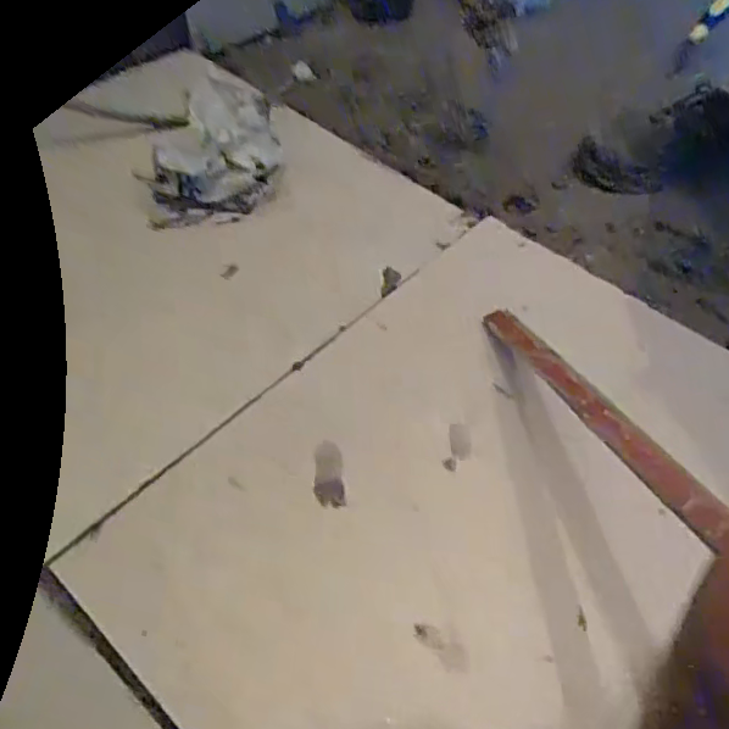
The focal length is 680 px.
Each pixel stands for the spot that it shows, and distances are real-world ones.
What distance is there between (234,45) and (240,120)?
0.771 feet

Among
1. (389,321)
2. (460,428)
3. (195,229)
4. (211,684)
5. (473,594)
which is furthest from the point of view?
(195,229)

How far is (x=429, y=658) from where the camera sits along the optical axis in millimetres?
525

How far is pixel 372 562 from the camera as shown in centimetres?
56.9

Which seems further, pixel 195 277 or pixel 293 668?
pixel 195 277

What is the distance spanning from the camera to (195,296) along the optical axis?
2.792 ft

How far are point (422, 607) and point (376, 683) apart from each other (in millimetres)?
68

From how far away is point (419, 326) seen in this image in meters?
0.73

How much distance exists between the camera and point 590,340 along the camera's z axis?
0.76 meters

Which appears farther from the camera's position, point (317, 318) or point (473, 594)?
point (317, 318)

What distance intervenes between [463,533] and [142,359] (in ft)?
1.61

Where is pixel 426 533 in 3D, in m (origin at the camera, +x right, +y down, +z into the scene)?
(0.053, 0.145, 0.583)

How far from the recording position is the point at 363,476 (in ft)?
2.00

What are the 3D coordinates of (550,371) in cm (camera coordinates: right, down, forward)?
(16.0, 0.6, 58.6)

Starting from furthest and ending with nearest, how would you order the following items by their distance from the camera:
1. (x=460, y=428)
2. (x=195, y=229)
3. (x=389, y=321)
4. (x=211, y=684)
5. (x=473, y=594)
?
1. (x=195, y=229)
2. (x=389, y=321)
3. (x=460, y=428)
4. (x=473, y=594)
5. (x=211, y=684)

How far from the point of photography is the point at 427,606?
549mm

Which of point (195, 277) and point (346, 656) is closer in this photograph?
point (346, 656)

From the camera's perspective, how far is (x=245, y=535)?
1.872ft

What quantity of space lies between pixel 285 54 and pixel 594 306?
50.9 centimetres

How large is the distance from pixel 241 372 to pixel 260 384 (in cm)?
3.0

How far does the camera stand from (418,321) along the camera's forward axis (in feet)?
2.40

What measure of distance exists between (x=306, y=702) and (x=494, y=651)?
0.485 ft

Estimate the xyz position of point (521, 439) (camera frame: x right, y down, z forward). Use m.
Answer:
(0.144, 0.069, 0.627)
